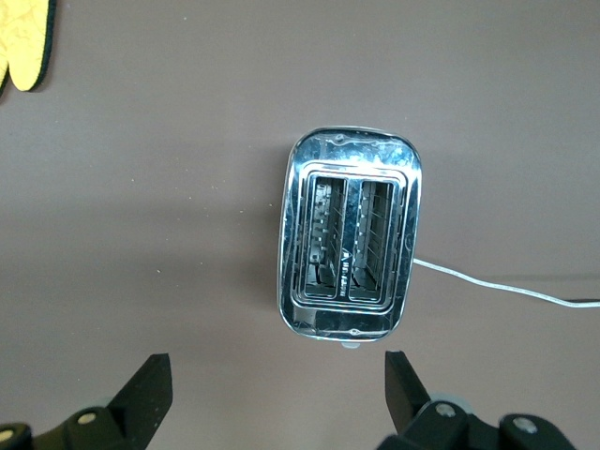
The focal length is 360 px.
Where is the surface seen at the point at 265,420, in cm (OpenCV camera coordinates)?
(-6.5, 34.7, 64.4)

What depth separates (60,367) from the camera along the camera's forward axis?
2.068 feet

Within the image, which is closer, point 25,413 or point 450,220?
point 450,220

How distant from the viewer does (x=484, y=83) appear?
0.56 m

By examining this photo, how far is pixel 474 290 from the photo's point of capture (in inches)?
23.85

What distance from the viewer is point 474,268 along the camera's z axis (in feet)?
1.97

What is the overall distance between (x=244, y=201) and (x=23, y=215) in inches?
14.35

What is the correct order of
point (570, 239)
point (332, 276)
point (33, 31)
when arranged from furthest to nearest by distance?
point (570, 239) > point (33, 31) > point (332, 276)

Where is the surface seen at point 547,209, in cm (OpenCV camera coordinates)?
(39.9, -2.8, 58.6)

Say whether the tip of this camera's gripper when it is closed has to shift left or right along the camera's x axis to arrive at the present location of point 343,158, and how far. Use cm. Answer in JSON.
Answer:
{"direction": "right", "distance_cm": 5.6}

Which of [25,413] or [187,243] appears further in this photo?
[25,413]

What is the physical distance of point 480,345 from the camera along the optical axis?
2.034 ft

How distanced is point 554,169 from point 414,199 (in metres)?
0.33

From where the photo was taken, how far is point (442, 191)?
583mm

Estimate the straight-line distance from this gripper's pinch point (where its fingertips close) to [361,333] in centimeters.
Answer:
28.2

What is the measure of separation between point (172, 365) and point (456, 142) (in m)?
0.60

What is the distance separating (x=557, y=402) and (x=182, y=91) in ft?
2.71

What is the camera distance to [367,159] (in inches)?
15.54

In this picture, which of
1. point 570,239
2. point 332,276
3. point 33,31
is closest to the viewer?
point 332,276

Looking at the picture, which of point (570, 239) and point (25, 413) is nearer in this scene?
point (570, 239)

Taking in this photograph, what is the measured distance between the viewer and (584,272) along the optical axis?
0.60 meters

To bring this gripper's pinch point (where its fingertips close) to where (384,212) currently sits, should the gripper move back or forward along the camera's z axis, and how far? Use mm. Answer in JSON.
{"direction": "forward", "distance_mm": 253}

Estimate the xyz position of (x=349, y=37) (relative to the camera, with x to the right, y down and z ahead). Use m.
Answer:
(0.072, -0.290, 0.551)

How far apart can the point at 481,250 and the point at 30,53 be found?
0.77m

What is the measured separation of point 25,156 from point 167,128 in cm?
23.4

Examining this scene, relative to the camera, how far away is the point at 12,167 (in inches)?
22.81

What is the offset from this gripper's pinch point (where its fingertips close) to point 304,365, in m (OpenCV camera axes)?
(0.014, 0.181, 0.465)
